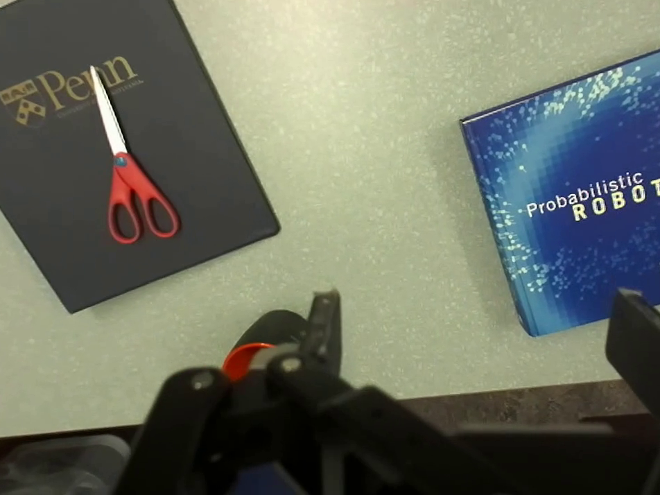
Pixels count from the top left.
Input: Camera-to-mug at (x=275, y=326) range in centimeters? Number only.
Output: 53.5
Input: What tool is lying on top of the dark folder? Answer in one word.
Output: Scissors
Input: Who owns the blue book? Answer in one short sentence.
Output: I can't tell from the photo who owns it.
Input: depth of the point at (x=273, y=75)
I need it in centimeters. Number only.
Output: 48.9
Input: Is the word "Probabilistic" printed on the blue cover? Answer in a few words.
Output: Yes, it is.
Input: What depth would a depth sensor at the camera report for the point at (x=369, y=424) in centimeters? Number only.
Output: 8.8
